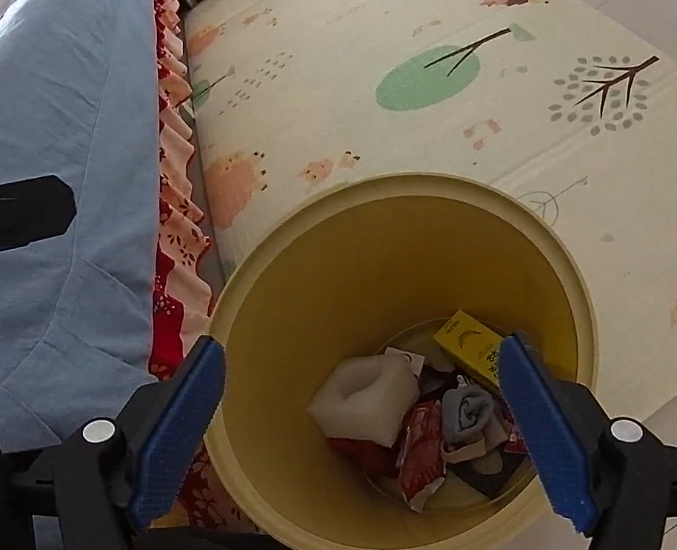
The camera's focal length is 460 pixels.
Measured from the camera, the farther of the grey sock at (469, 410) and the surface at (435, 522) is the grey sock at (469, 410).
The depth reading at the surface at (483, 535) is 0.218 meters.
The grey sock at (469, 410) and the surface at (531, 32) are 0.721 meters apart.
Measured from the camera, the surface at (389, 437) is 0.425 meters away.
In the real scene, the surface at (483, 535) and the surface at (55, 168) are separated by 0.482 meters, point to point.
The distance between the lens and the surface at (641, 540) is 0.048 meters.
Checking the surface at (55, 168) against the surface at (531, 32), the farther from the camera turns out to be the surface at (531, 32).
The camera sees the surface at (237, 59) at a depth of 1.106 meters.
